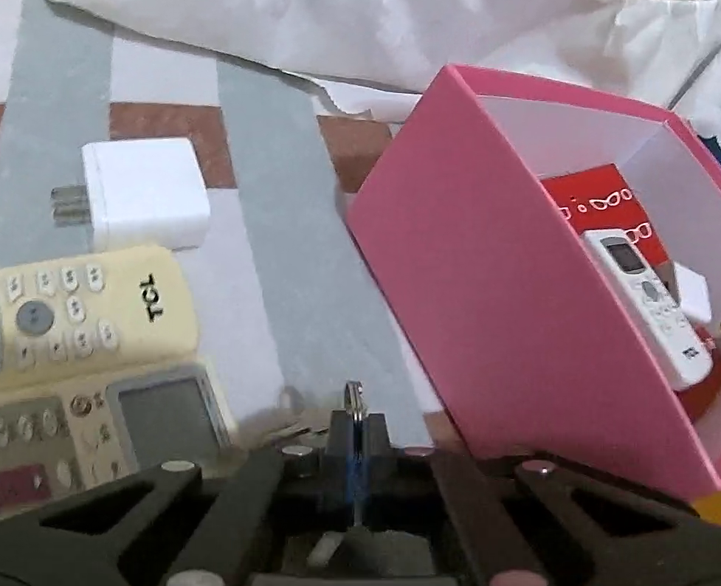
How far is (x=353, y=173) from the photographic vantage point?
330mm

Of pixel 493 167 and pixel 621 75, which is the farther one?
pixel 621 75

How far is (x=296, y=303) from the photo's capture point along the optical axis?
0.262 m

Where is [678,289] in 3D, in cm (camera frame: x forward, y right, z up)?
(34.2, 22.3, 0.3)

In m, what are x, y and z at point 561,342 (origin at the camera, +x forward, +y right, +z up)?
(0.198, 0.075, -0.018)

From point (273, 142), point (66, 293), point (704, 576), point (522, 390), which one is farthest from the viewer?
point (273, 142)

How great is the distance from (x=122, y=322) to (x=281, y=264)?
0.298 feet

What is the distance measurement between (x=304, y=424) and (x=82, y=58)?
0.246 meters

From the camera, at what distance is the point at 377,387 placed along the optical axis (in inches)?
10.08

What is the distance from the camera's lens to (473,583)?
0.061 metres

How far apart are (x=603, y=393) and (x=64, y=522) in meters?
0.176

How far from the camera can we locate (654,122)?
1.244ft

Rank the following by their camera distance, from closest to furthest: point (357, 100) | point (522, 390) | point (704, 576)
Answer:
point (704, 576) < point (522, 390) < point (357, 100)

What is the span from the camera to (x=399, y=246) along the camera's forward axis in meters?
0.267

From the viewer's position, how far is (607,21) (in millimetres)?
372

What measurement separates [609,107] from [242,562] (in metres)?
0.352

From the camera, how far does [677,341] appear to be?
0.303 metres

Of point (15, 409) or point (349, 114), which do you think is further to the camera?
point (349, 114)

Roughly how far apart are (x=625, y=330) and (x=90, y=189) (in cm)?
21.6

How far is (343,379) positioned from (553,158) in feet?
0.711

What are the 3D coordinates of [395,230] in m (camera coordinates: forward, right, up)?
(0.267, 0.017, 0.030)

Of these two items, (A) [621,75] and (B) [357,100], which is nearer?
(B) [357,100]

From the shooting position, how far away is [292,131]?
1.073ft
